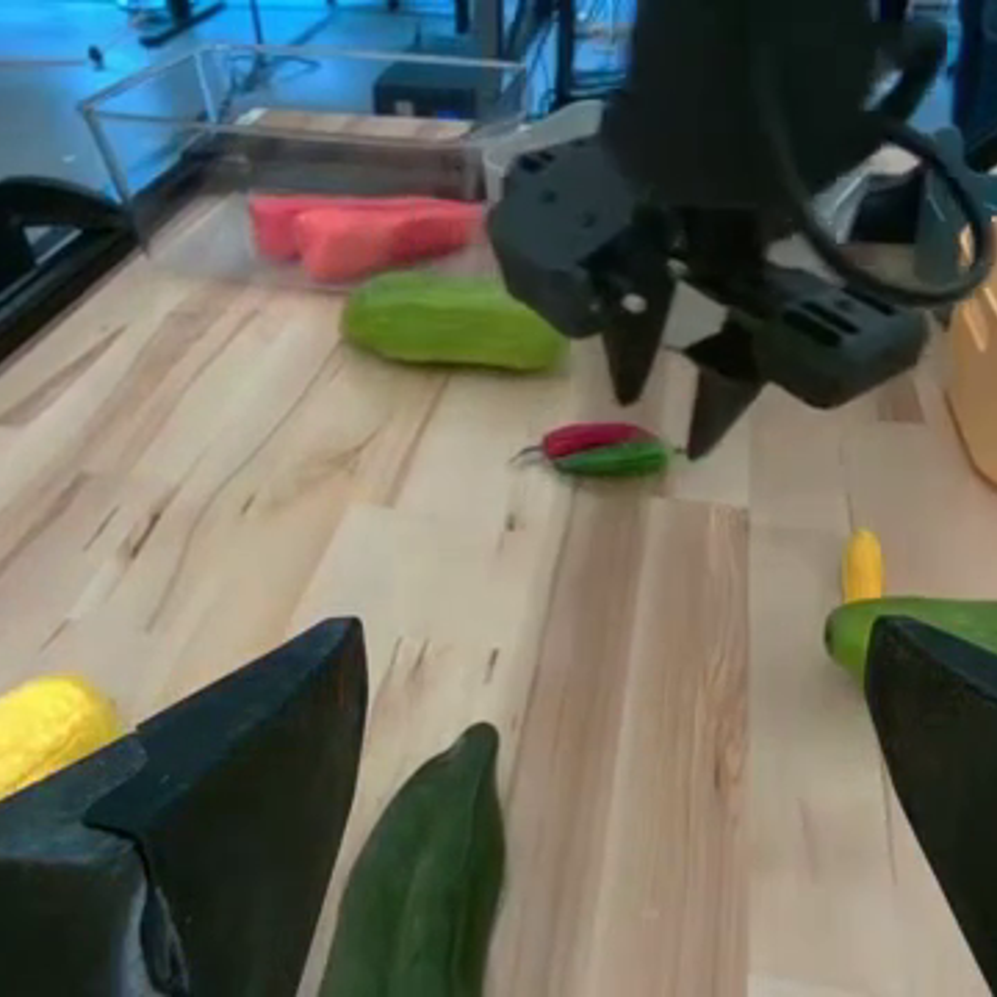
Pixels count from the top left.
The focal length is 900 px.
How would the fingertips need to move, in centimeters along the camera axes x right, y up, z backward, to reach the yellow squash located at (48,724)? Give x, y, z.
(-15.6, -4.5, -15.7)
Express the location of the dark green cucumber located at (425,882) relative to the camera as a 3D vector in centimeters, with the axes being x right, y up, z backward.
(-3.0, -10.1, -24.1)
